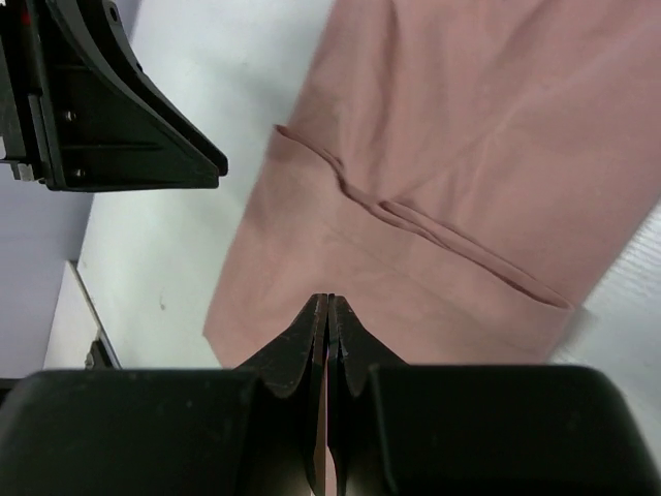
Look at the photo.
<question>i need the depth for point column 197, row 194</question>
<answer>~416 mm</answer>
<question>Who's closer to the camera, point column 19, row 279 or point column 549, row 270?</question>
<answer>point column 549, row 270</answer>
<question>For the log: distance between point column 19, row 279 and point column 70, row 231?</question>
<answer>~114 mm</answer>
